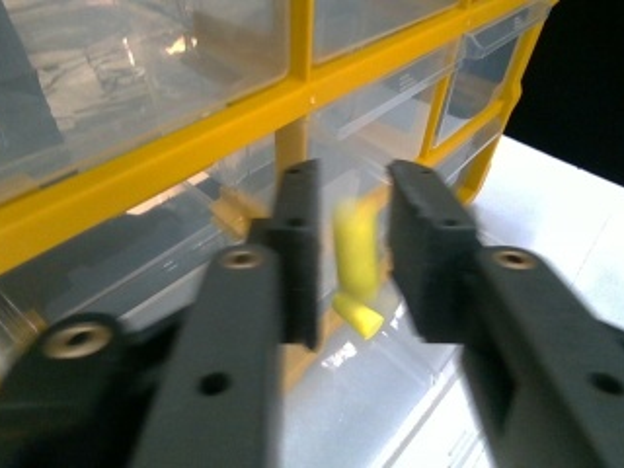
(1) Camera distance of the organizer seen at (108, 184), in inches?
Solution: 4.5 inches.
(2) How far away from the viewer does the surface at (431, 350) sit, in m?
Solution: 0.318 meters.
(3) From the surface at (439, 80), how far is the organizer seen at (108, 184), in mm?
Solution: 197 millimeters.
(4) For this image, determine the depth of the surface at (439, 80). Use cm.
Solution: 24.3 centimeters.
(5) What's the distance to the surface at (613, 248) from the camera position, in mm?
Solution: 404 millimeters.
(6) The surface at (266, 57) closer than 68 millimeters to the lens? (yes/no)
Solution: No.
